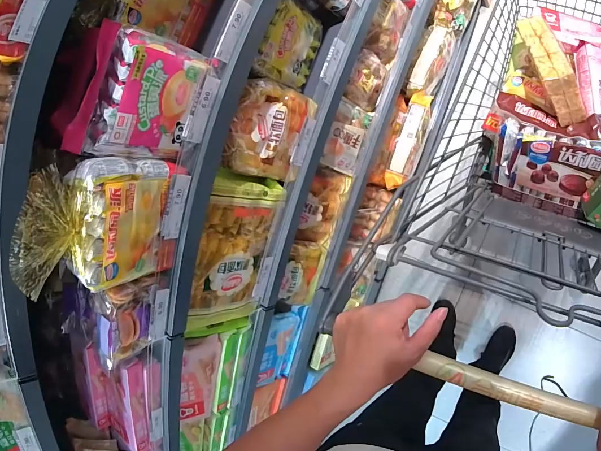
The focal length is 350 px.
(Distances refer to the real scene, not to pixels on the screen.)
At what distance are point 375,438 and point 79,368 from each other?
62.6 cm

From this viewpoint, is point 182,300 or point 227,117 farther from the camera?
point 182,300

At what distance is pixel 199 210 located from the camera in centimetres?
54.1

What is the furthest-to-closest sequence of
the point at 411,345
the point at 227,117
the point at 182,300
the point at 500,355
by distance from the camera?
the point at 500,355 > the point at 182,300 > the point at 227,117 > the point at 411,345

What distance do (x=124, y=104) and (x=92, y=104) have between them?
44 millimetres

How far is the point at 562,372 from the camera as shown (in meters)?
0.91

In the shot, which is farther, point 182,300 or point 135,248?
point 182,300

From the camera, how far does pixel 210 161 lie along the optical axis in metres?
0.52

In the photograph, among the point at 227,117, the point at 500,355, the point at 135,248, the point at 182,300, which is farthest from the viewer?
the point at 500,355

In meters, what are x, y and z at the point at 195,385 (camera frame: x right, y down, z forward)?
(-0.259, 0.362, 0.727)

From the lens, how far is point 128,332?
0.49 m

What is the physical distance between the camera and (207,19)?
52.6cm

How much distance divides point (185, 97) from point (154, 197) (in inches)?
5.70

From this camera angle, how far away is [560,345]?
907 mm

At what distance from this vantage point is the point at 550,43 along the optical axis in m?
0.46

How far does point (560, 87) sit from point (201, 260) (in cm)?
72.2

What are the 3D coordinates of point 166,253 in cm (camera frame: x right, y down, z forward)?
(-21.8, 4.2, 53.1)

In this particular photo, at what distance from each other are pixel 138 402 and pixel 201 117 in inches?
20.74

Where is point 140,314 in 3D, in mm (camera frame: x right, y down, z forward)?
(-265, 137, 511)

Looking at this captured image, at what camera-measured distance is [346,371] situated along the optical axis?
0.35 meters

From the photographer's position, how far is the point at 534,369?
3.134ft

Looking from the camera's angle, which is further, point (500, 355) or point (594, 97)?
point (500, 355)

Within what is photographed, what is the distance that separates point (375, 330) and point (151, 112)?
0.39 meters
